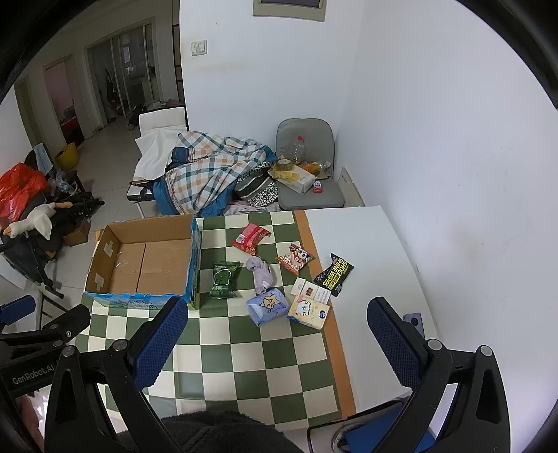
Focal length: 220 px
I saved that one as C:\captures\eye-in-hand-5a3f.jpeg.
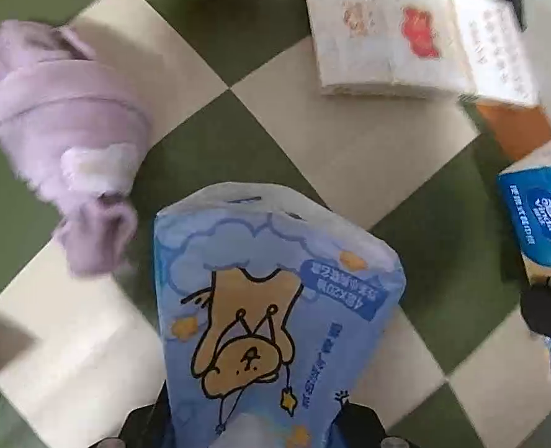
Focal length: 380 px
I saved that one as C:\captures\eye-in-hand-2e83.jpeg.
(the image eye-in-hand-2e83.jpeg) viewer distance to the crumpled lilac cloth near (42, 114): 7.9 centimeters
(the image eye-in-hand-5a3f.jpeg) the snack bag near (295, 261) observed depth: 59.7 centimeters
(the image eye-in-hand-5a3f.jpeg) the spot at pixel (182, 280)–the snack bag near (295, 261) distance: 32.7 centimeters
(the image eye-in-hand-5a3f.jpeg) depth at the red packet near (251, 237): 64.4 centimeters
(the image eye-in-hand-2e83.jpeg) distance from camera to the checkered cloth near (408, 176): 12.8 centimeters
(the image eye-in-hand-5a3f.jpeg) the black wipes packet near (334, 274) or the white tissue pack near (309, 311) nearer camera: the white tissue pack
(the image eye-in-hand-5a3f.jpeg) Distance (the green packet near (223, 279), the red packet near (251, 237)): 16.5 centimeters
